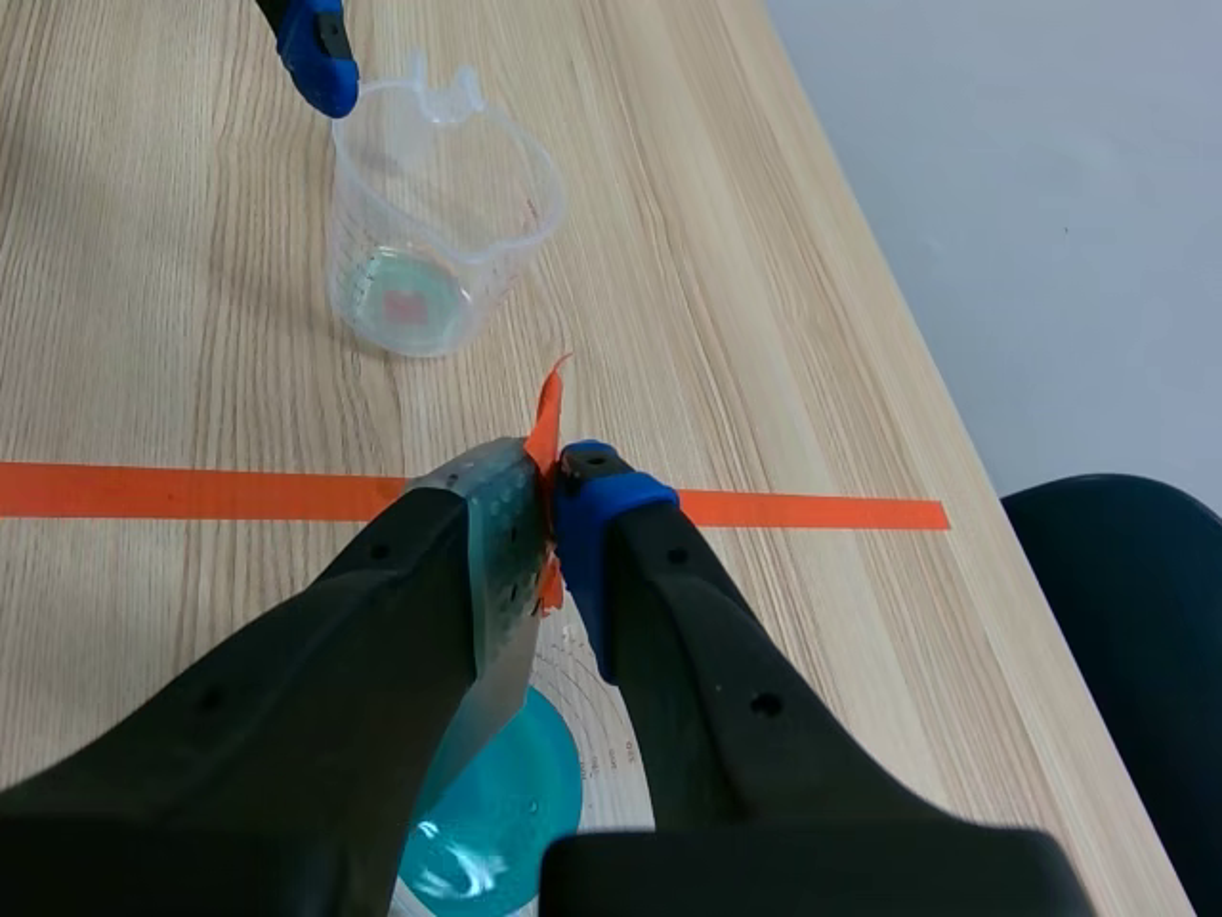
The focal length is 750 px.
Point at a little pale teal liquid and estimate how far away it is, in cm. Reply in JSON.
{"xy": [409, 306], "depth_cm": 29.8}
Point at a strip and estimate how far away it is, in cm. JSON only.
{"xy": [35, 491], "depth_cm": 24.8}
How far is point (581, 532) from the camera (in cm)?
11.2
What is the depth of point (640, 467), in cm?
37.5
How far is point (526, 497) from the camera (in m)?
0.121
